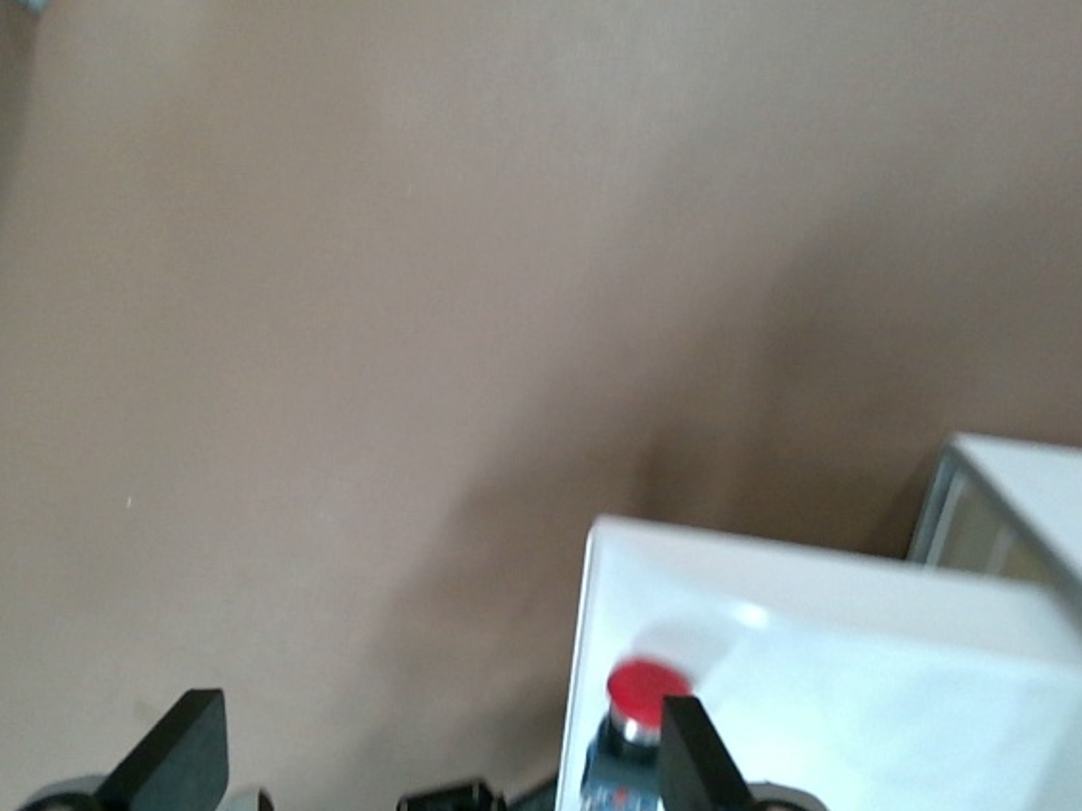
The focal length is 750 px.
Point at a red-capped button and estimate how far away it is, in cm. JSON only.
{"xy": [640, 681], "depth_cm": 33.0}
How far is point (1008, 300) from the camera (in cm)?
38.5
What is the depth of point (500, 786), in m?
0.60
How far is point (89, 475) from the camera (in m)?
0.56
